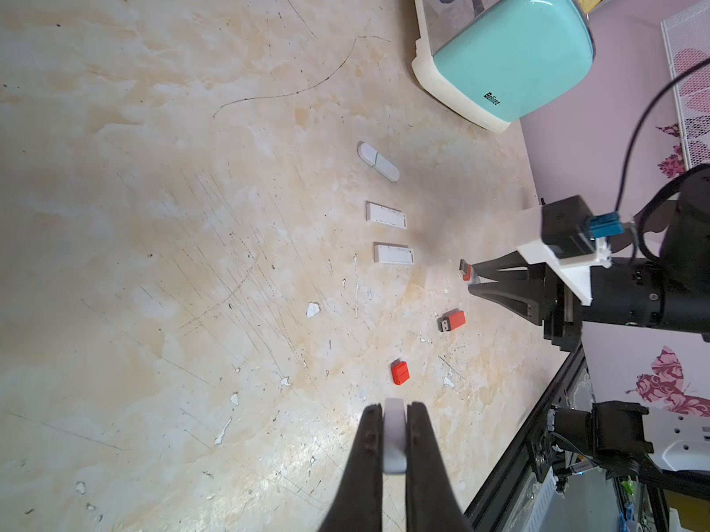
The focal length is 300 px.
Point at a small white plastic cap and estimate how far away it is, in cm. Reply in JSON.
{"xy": [393, 405], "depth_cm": 9.1}
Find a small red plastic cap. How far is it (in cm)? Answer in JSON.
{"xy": [399, 370], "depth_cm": 30.1}
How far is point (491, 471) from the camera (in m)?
0.404
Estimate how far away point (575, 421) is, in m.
0.499
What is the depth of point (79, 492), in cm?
14.6
